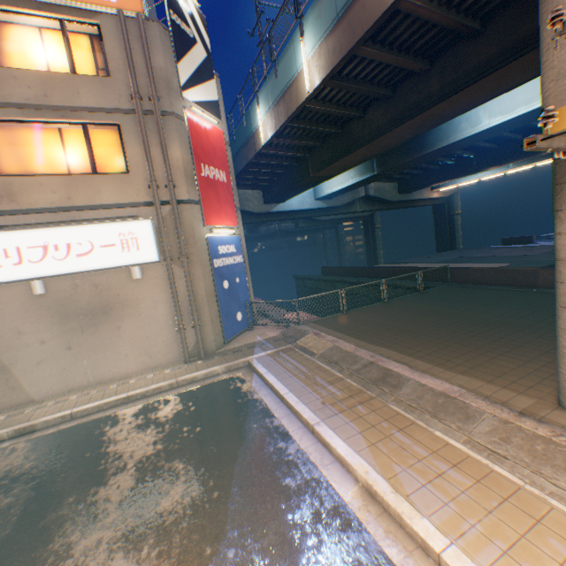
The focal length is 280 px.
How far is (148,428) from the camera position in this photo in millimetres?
6840

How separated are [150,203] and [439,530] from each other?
1071 cm

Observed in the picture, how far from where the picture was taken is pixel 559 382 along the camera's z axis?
4949 millimetres

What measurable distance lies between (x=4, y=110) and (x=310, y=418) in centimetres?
1178

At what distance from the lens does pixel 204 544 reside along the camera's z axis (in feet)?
12.7

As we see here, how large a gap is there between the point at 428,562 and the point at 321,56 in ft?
43.0

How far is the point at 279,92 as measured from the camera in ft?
42.6

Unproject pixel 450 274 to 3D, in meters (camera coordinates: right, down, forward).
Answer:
(9.61, -0.48, 16.23)

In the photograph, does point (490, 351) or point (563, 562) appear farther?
point (490, 351)

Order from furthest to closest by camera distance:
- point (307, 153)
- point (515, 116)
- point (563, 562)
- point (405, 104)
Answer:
point (307, 153), point (515, 116), point (405, 104), point (563, 562)

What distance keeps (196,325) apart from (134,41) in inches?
381

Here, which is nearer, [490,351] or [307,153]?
[490,351]

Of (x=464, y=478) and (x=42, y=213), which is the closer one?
(x=464, y=478)

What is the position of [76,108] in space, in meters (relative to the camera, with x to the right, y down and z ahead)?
(-6.40, -5.41, 8.77)

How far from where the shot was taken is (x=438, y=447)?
4.71m

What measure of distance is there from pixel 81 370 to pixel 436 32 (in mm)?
15371

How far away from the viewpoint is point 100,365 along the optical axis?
371 inches

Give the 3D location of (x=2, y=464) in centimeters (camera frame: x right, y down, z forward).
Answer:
(-619, 401, 624)

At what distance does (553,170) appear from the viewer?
14.9 feet

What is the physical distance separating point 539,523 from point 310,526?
2.76 meters

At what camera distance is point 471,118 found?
1408 cm

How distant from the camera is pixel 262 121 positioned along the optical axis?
15305mm

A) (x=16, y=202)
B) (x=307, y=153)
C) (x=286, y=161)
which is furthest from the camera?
(x=286, y=161)
